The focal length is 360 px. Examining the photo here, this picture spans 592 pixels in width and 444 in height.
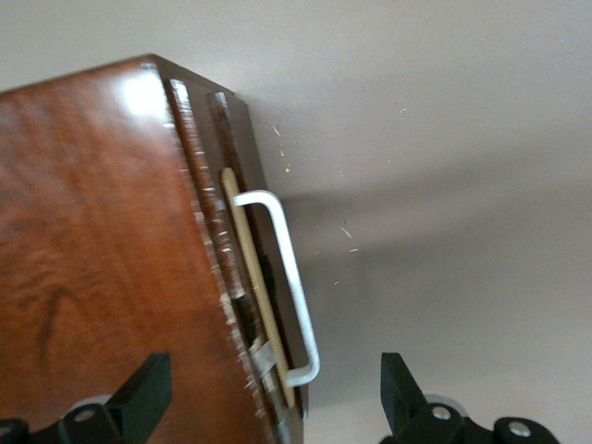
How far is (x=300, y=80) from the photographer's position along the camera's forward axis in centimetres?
37.8

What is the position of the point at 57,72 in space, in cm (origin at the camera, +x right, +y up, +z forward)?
(-25.9, 16.5, 38.1)

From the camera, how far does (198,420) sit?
0.25 metres

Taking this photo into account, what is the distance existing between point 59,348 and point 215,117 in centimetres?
18.7

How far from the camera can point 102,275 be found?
0.718ft

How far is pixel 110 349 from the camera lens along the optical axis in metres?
0.23

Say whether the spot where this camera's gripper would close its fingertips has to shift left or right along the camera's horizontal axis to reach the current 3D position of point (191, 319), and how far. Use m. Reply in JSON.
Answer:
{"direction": "left", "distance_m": 0.057}

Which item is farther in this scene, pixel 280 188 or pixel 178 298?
pixel 280 188

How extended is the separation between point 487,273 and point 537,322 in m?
0.10

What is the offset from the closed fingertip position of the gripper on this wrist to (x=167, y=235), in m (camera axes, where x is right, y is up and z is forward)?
(-0.067, 0.057, 0.047)

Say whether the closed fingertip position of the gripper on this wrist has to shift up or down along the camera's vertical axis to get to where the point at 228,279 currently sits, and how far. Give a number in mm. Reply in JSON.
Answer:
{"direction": "up", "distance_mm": 29}

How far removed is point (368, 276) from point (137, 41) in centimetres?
36.4

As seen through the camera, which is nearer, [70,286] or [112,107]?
[112,107]

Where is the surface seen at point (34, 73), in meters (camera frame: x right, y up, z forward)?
(-0.284, 0.164, 0.382)

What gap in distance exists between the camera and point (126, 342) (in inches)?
9.09

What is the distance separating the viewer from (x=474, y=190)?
405 mm

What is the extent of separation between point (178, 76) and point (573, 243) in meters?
0.46

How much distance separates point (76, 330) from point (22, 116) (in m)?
0.13

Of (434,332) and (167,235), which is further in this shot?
(434,332)

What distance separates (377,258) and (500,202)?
0.504 ft

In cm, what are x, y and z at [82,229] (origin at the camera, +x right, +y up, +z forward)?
(-12.8, -0.2, 21.1)

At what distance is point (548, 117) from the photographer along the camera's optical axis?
1.257 feet

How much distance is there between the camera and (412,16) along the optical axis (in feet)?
1.18

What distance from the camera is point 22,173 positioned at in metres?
0.20

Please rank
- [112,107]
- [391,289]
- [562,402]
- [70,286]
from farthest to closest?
[562,402], [391,289], [70,286], [112,107]

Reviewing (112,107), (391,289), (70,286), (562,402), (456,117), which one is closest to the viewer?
(112,107)

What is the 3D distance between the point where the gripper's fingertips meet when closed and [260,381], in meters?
0.09
